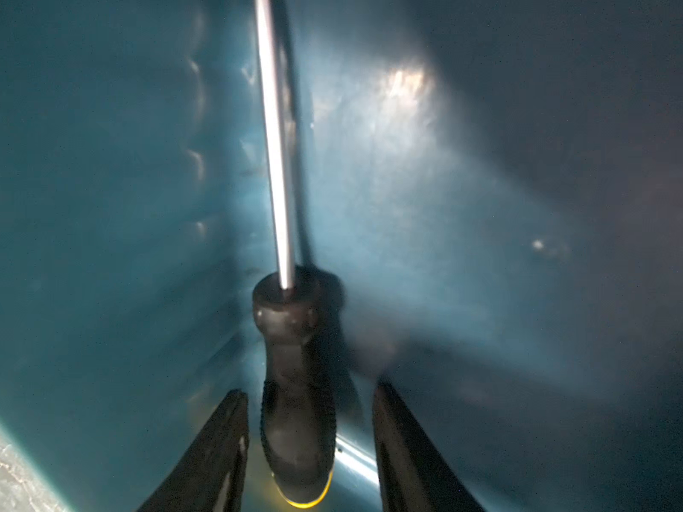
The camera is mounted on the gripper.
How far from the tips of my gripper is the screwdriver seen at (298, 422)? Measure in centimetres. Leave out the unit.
1.0
